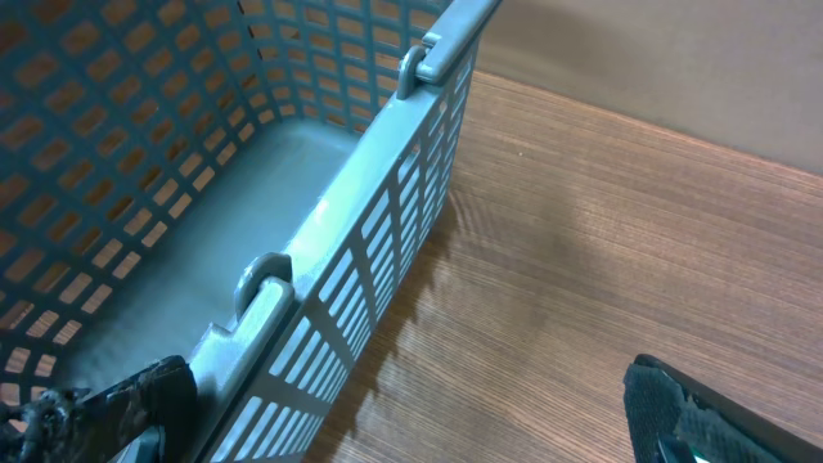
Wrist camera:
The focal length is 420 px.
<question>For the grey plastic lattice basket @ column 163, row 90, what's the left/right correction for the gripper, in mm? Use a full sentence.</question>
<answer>With respect to the gripper tips, the lateral displacement of the grey plastic lattice basket @ column 163, row 90 is 212 mm left.</answer>
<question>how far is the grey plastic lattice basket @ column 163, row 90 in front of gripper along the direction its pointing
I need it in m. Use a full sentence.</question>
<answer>The approach depth from the fingertips to the grey plastic lattice basket @ column 163, row 90 is about 0.298 m.</answer>
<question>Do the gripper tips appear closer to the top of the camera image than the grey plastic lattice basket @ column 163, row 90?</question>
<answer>No.</answer>
